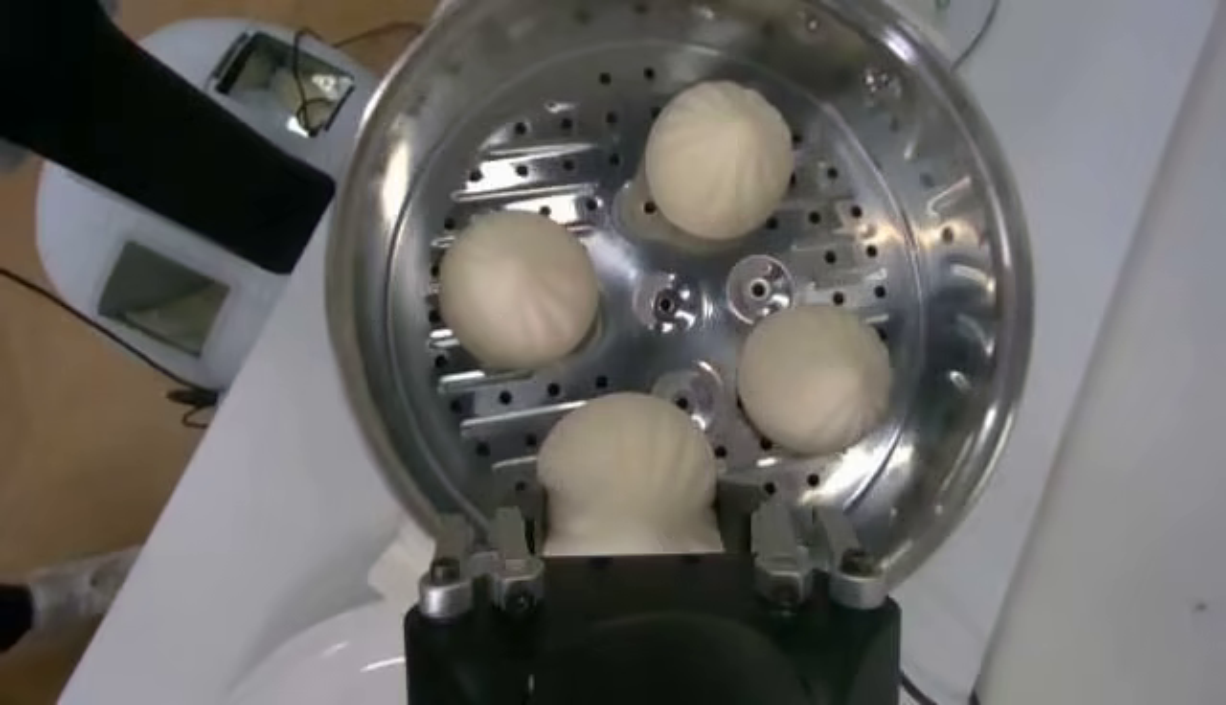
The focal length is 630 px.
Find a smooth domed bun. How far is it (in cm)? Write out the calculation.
Pixel: (518, 274)
Edge pixels: (441, 289), (596, 289)
Span in the image = 596 - 441 = 155 px
Physical span ~ 7.0 cm
Distance = focal length * physical span / span in the image = 630 * 7.0 / 155 = 28.5 cm
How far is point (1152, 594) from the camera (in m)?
0.41
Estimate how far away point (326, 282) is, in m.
0.25
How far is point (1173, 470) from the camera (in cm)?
43.3
